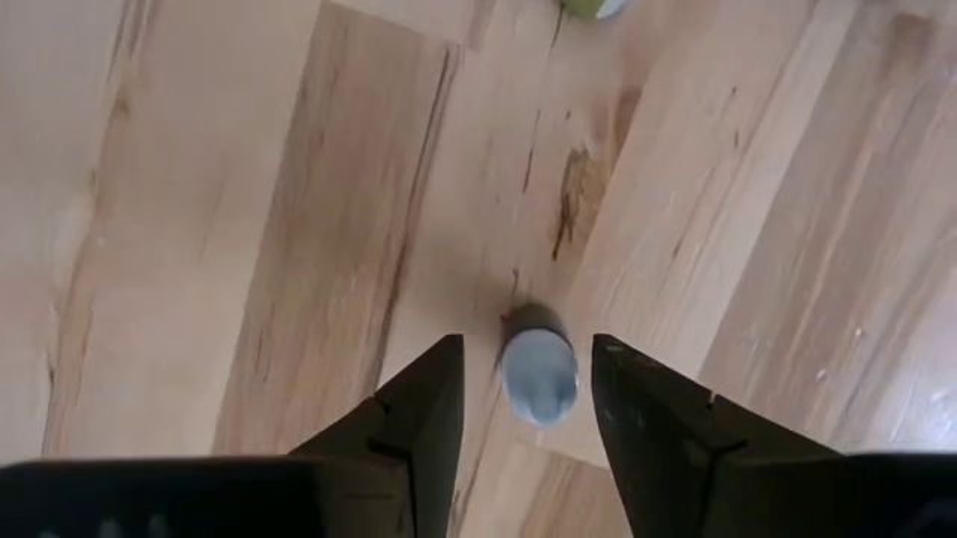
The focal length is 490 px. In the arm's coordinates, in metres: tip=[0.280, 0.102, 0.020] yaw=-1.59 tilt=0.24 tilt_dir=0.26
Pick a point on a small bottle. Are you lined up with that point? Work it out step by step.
Small bottle: pixel (536, 359)
Going straight down, the gripper lands at: (530, 352)
Offset right in the image ≈ 0.001 m
Offset up in the image ≈ -0.001 m
Image right, in the arm's axes = (cos(yaw), sin(yaw)) = (cos(-1.59), sin(-1.59)) = (-0.019, -1.000)
Image up, in the arm's axes = (-sin(yaw), cos(yaw)) = (1.000, -0.019)
Move = offset right × image right + offset up × image up = 0.001 × (-0.019, -1.000) + (-0.001) × (1.000, -0.019) = (-0.001, -0.001) m
Goal = tip + move = (0.280, 0.102) + (-0.001, -0.001) = (0.279, 0.101) m
Length of the move = √((-0.001)² + (-0.001)²) = 0.001 m
Lined up (within 0.02 m)? 0.001 < 0.02, so yes
